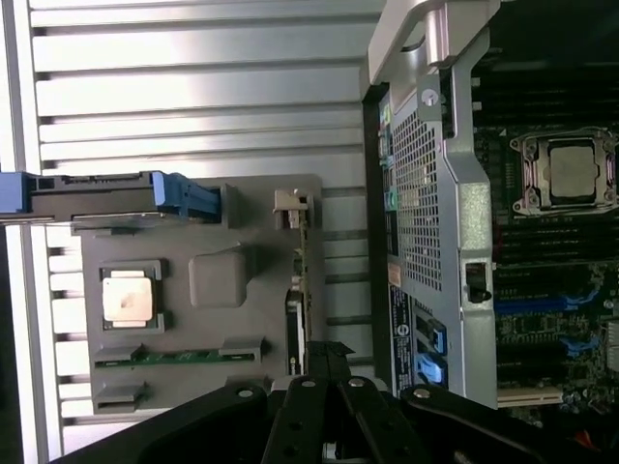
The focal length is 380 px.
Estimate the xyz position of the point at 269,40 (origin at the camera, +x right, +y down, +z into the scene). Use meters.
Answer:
(-0.036, -0.180, 0.347)

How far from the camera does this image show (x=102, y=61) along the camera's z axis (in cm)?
34.6

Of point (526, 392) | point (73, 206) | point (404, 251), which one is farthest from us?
point (526, 392)

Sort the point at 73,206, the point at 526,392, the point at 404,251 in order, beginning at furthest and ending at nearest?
the point at 526,392 → the point at 404,251 → the point at 73,206

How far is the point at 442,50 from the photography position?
0.190m

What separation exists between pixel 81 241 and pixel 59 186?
0.168 m

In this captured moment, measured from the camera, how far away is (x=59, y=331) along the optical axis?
0.350 m

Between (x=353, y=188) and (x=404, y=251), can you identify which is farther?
(x=353, y=188)

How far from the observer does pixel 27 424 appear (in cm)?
35.1

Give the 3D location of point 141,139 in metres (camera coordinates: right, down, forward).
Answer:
(-0.154, -0.089, 0.349)

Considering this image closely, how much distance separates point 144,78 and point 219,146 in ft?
0.303

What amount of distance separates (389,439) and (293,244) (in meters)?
0.273

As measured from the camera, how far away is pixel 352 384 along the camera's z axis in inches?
4.25

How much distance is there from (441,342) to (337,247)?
0.527ft

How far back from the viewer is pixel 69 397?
0.353m

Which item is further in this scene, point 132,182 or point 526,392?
point 526,392

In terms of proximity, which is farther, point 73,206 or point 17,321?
point 17,321

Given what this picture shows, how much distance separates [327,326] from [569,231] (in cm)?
23.3

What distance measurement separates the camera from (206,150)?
0.350 m

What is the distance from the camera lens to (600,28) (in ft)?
0.864

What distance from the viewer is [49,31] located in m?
0.345

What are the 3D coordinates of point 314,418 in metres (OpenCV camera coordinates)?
(0.001, 0.042, 0.087)

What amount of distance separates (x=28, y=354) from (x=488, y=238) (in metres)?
0.398
